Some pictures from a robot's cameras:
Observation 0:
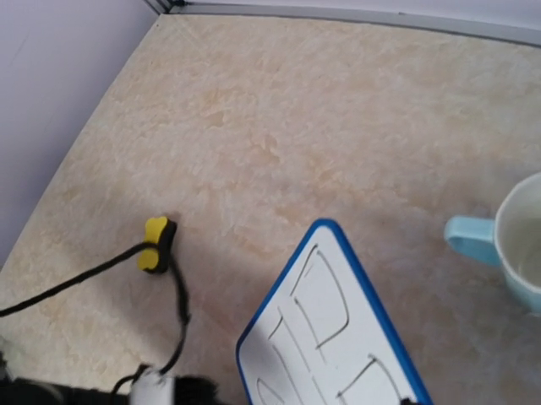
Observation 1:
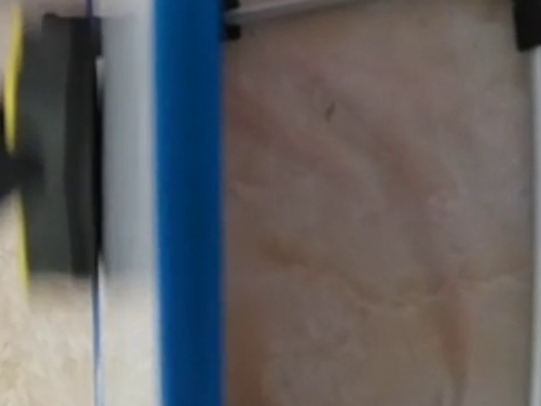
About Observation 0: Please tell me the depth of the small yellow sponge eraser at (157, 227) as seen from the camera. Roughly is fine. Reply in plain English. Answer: 54 centimetres, roughly.
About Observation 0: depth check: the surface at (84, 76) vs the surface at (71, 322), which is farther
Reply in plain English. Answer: The surface at (84, 76) is further.
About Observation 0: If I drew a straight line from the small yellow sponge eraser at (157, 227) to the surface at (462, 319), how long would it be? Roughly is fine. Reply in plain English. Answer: Just about 37 centimetres.
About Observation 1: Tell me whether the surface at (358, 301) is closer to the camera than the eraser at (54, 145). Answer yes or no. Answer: no
